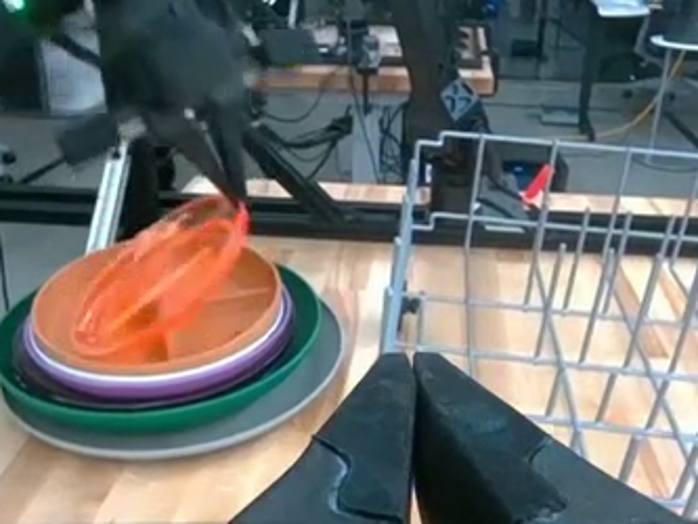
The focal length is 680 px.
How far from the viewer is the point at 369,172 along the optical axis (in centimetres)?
210.5

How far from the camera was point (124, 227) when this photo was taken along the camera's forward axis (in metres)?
0.803

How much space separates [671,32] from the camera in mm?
3623

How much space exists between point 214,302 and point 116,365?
108 millimetres

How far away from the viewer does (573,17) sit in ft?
15.492

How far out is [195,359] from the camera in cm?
45.0

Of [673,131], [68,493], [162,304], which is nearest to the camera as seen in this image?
[68,493]

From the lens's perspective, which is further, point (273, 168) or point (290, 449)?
point (273, 168)

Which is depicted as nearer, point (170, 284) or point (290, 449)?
point (290, 449)

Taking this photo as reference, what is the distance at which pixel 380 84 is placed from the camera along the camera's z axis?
1.992 metres

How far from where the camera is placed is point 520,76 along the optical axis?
197.71 inches

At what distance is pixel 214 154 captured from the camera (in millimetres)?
475

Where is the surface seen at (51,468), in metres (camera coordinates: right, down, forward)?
(-0.194, 0.135, 0.448)

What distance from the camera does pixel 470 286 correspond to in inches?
26.40

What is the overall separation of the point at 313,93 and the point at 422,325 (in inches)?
62.34

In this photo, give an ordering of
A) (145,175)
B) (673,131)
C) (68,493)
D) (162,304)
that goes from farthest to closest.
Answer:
(673,131), (145,175), (162,304), (68,493)

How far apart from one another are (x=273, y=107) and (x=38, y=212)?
61.19 inches

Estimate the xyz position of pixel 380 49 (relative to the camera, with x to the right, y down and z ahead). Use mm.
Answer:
(98, -658, 2114)

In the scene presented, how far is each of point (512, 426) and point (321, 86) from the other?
206.4 cm

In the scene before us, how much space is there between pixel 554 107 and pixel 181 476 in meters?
4.670

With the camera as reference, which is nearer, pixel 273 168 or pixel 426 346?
pixel 426 346

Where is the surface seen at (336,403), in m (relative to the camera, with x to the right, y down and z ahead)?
(-0.009, 0.106, 0.512)

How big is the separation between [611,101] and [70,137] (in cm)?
486.1
